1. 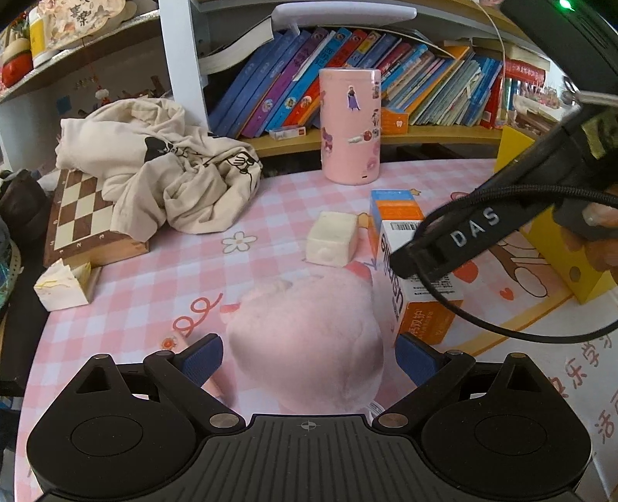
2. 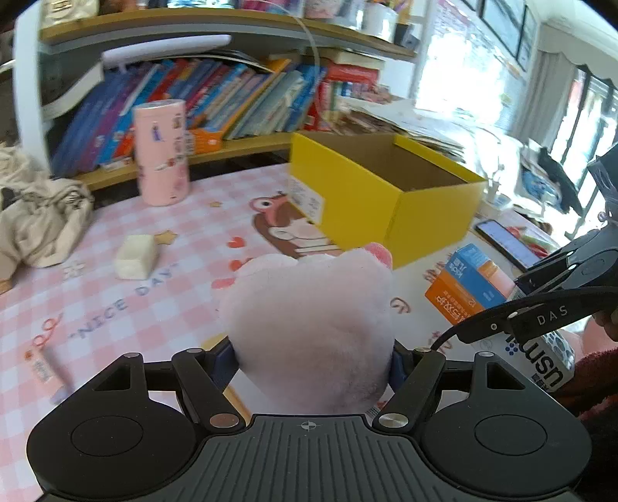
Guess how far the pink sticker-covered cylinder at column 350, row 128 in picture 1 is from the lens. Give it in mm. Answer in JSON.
{"estimate_mm": 342}
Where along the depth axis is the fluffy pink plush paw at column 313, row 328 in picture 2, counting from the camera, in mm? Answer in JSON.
{"estimate_mm": 107}
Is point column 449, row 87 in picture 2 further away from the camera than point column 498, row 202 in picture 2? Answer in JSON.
{"estimate": true}
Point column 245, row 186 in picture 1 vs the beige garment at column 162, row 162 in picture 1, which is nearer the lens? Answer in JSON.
{"estimate": "beige garment at column 162, row 162 in picture 1"}
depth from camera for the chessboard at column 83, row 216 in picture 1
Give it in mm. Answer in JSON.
{"estimate_mm": 268}
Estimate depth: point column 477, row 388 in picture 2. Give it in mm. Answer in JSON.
{"estimate_mm": 66}
